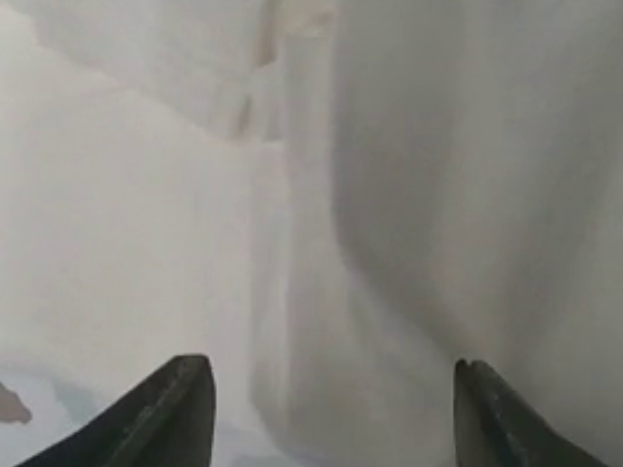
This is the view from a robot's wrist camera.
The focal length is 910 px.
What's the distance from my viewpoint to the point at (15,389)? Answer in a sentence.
It's about 25.3 cm away.
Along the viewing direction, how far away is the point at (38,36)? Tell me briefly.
Somewhere near 22.7 cm.
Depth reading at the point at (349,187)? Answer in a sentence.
It's 17.6 cm away.
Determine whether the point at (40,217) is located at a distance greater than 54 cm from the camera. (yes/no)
No
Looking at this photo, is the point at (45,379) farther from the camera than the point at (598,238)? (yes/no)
Yes
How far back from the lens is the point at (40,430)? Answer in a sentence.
It's roughly 25.1 cm from the lens.
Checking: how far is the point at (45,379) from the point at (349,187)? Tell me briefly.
Close to 11.6 cm.
